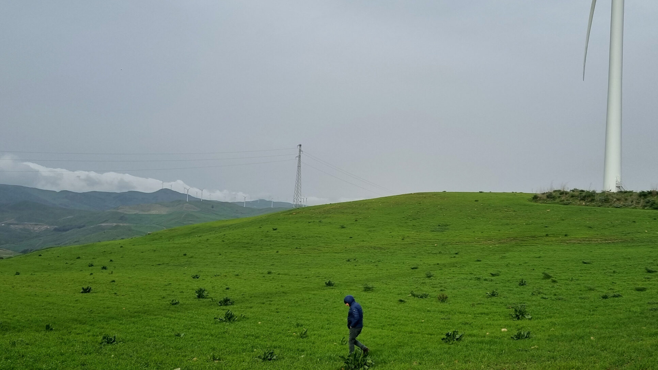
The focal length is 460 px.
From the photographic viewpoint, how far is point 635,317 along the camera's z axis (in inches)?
818

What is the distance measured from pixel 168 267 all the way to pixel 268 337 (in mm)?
29279

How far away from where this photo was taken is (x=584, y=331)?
62.4 ft

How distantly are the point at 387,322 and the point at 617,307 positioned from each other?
11.4m

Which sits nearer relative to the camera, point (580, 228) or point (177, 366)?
point (177, 366)

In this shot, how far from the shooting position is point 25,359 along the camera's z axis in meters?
17.0

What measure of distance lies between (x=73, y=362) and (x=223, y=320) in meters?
7.97

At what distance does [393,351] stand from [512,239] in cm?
3921

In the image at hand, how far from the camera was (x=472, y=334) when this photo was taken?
2005cm

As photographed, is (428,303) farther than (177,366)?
Yes

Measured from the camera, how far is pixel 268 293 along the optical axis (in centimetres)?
3134

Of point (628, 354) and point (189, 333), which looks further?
point (189, 333)

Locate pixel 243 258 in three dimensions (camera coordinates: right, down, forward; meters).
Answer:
(-9.33, 8.04, 49.88)

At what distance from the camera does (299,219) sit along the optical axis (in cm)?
7735

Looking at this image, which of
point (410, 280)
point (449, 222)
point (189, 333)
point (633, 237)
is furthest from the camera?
point (449, 222)

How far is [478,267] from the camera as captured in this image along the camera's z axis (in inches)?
1516

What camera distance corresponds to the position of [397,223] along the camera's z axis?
67.4 metres

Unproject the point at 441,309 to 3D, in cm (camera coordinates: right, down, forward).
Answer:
(608, 680, 2522)

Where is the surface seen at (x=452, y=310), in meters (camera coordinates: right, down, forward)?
(6.58, 6.77, 24.93)

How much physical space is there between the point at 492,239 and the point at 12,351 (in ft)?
155

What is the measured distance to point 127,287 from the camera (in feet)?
112

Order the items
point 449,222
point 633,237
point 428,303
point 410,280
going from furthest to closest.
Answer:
point 449,222
point 633,237
point 410,280
point 428,303

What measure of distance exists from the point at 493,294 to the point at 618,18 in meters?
61.8
